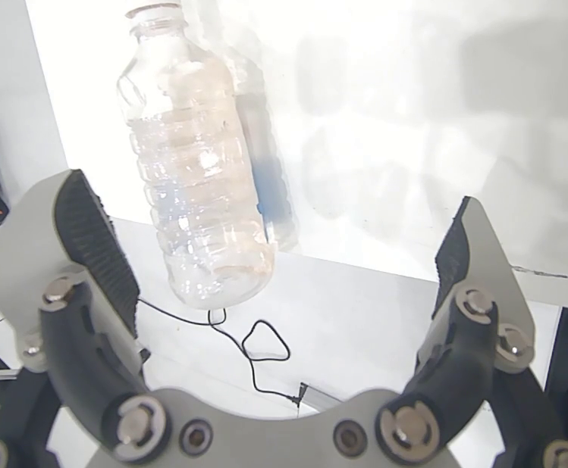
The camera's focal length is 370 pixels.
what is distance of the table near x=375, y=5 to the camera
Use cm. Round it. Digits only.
16
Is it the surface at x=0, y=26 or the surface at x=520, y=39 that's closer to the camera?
surface at x=520, y=39
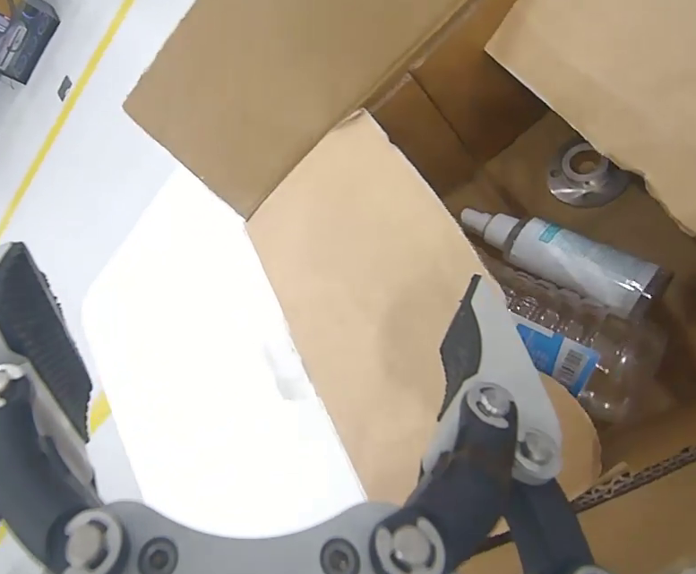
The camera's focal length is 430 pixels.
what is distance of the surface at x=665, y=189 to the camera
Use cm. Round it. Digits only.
22
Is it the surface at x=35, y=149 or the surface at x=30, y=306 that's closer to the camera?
surface at x=30, y=306
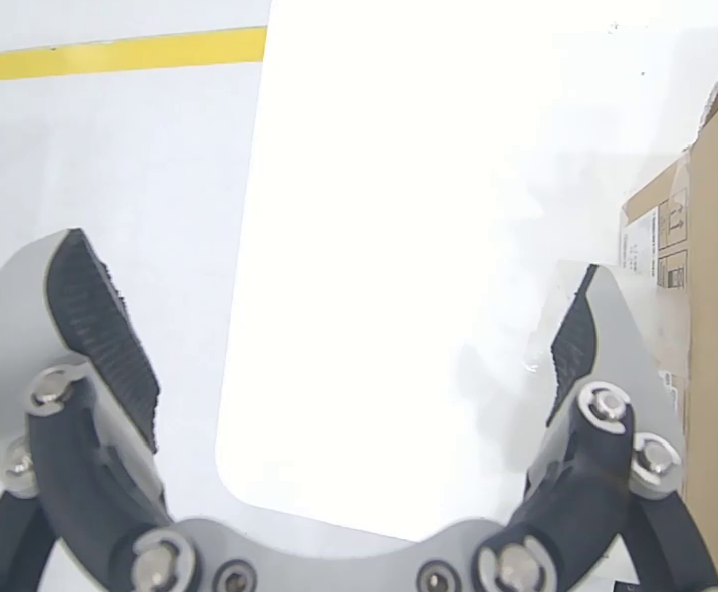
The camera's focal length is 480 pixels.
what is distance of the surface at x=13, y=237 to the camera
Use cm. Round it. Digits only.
134
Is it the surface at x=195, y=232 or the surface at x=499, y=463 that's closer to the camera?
surface at x=499, y=463
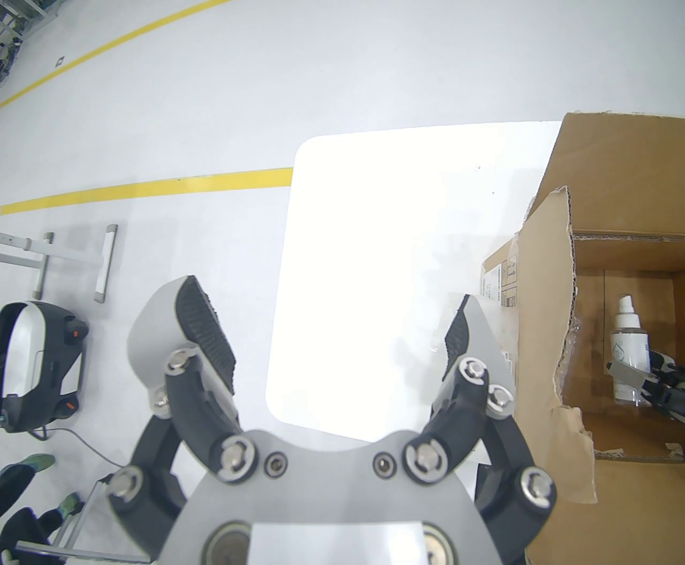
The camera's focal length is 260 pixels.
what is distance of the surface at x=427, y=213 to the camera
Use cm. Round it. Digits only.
47
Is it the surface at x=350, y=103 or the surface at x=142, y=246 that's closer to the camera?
surface at x=350, y=103
